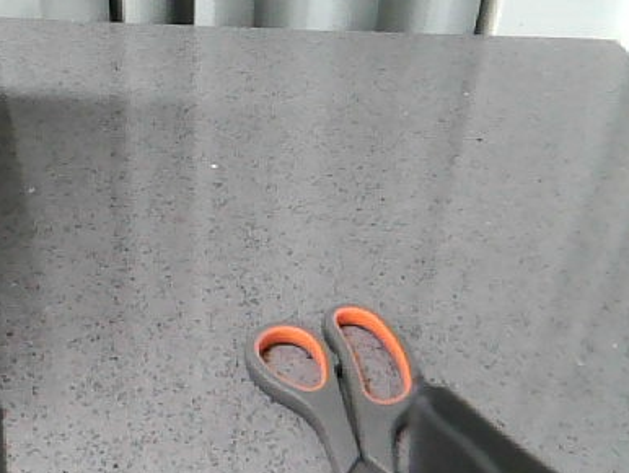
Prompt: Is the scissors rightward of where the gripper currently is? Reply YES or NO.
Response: YES

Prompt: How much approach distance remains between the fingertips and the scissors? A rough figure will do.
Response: 19 cm.

